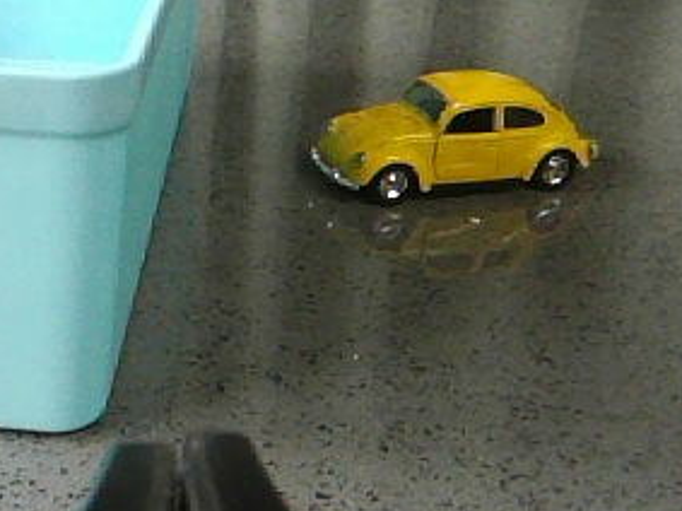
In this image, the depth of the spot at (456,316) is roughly 38.4 cm.
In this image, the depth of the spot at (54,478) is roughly 28.9 cm.
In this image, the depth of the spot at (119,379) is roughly 33.3 cm.
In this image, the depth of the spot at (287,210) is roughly 44.8 cm.
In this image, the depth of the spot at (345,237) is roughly 43.0 cm.
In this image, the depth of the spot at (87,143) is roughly 25.9 cm.
